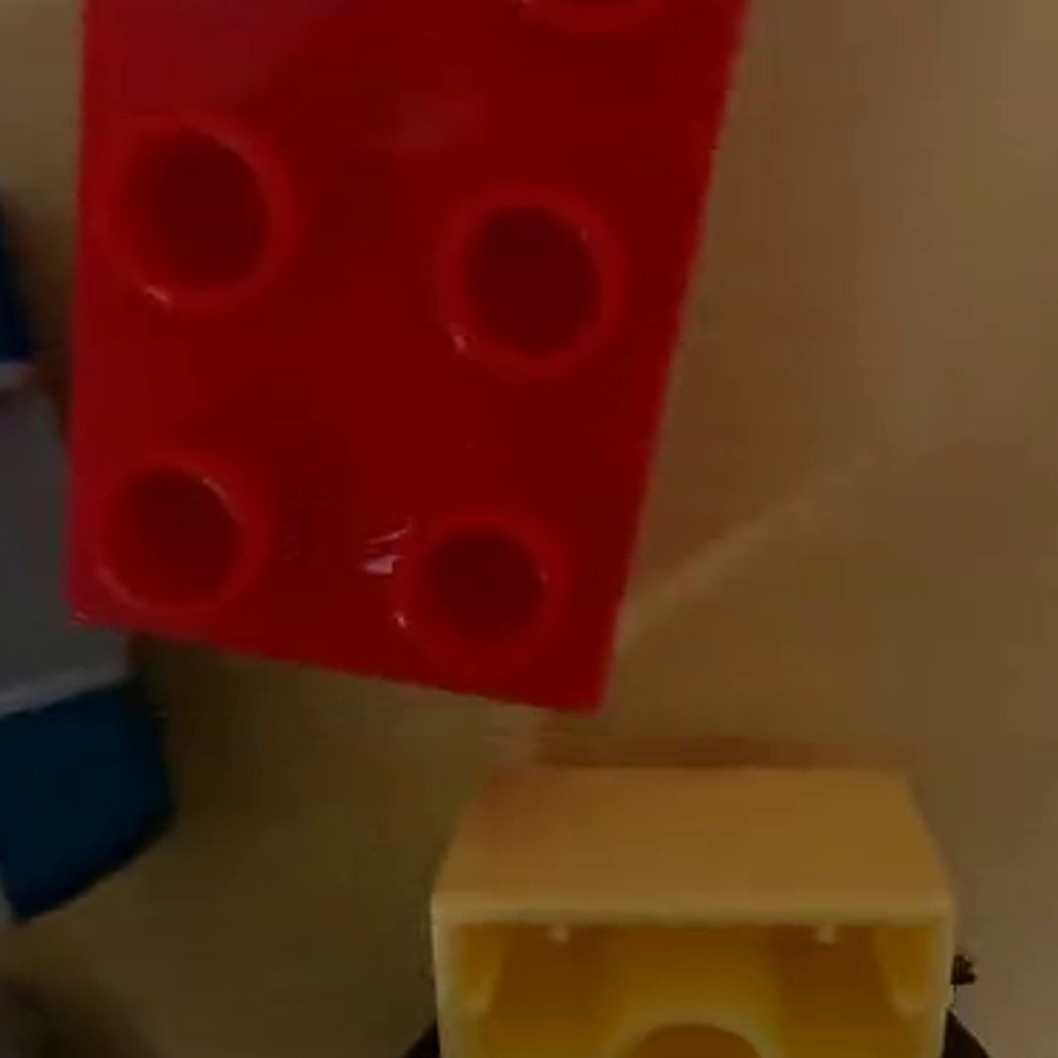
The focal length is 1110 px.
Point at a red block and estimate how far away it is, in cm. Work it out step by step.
Location: (396, 337)
Endpoints: (73, 322), (674, 340)
Apparent span = sqrt((674 - 73)^2 + (340 - 322)^2) = 601 px
Physical span: about 3.1 cm
Depth = focal length * physical span / apparent span = 1110 * 3.1 / 601 = 5.7 cm
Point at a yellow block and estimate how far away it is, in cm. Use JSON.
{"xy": [692, 1056], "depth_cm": 7.6}
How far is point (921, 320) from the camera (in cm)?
7.9
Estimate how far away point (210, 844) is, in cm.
9.0
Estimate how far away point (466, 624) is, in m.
0.06
